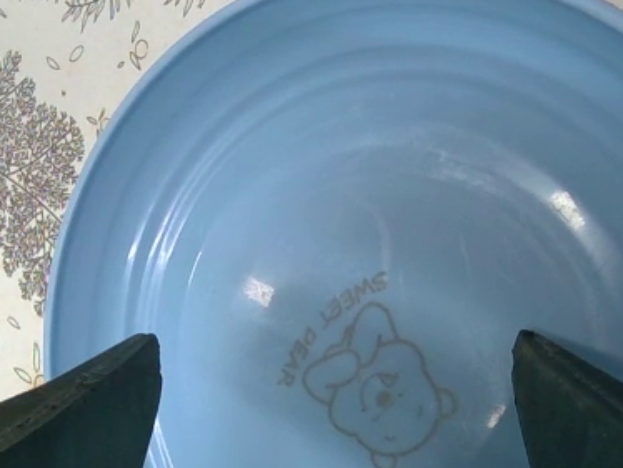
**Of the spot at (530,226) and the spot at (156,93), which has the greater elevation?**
The spot at (156,93)

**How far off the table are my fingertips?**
Approximately 28 mm

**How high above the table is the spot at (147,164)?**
Approximately 18 mm

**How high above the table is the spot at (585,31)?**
Approximately 23 mm

